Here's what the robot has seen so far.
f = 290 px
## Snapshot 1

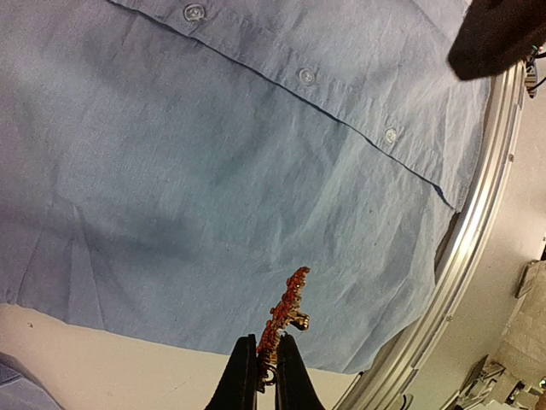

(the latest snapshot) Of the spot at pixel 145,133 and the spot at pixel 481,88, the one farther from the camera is the spot at pixel 481,88.
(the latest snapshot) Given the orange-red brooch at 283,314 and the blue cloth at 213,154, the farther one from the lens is the blue cloth.
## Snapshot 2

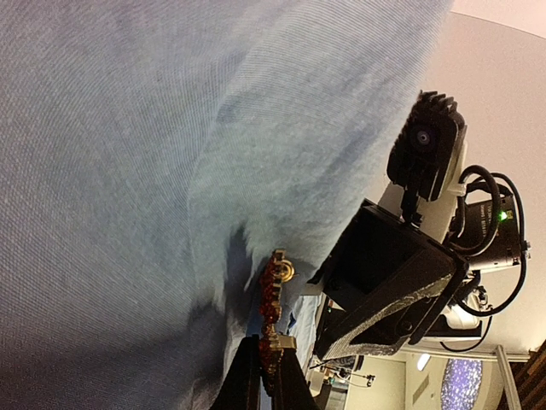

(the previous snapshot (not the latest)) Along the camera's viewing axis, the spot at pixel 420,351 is 316 mm out.
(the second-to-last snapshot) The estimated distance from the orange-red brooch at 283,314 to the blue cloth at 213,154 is 108 mm.
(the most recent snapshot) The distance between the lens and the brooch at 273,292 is 96 mm.
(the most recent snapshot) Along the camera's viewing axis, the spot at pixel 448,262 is 129 mm out.
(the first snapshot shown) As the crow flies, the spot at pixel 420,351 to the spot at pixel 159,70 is 423 mm.
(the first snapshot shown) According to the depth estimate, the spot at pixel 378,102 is 208 mm from the camera.
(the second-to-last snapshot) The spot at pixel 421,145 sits 236 mm from the camera.
